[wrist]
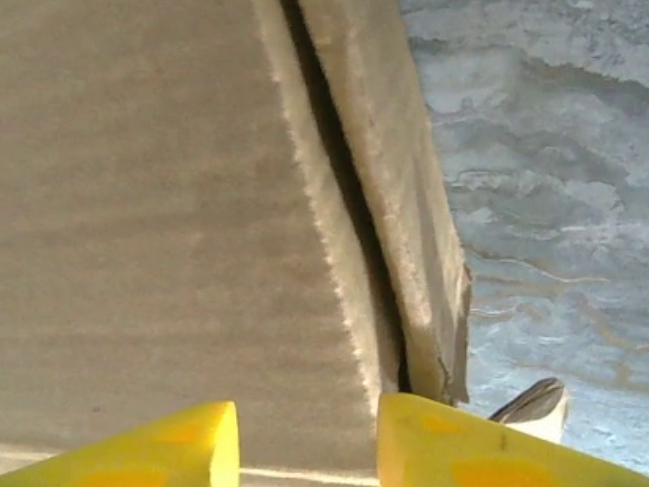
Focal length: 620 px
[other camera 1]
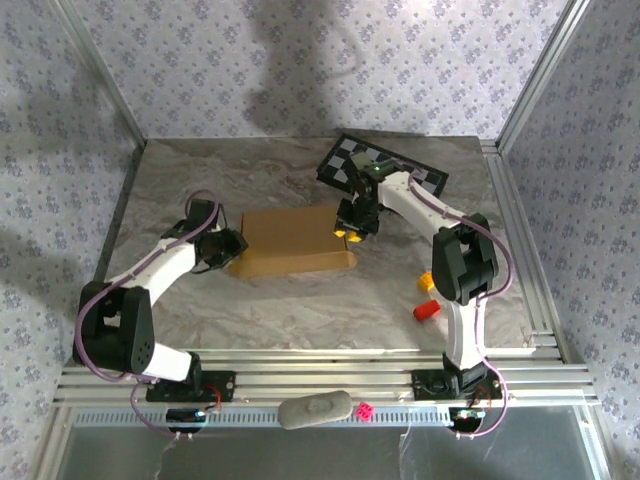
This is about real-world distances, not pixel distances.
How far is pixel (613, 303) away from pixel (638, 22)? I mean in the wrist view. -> Approximately 7.5 centimeters
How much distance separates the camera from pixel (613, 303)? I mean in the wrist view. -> Approximately 17.0 centimeters
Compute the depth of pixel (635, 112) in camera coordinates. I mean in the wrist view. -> Approximately 14.1 centimeters
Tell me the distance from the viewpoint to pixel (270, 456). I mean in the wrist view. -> Approximately 13.6 centimeters
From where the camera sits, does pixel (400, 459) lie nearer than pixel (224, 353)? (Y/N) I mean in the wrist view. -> Y
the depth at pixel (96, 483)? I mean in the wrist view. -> Approximately 7.2 centimeters
